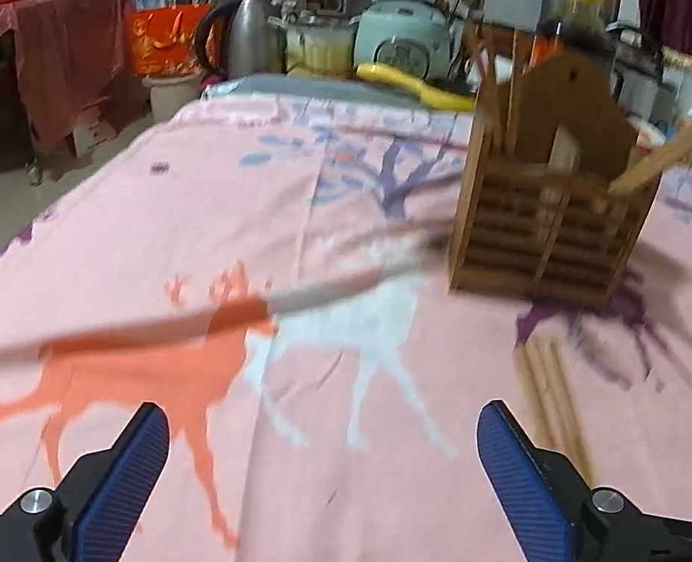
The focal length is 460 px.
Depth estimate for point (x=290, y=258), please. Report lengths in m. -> approx. 0.371 m
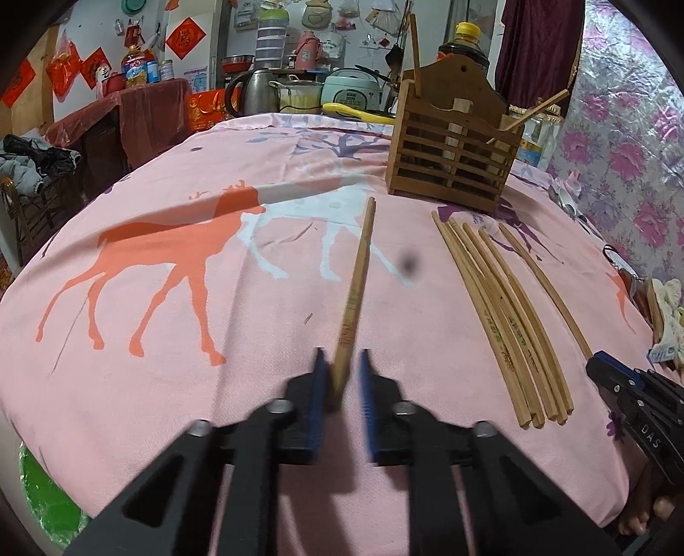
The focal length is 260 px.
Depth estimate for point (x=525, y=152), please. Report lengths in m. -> approx. 0.621 m
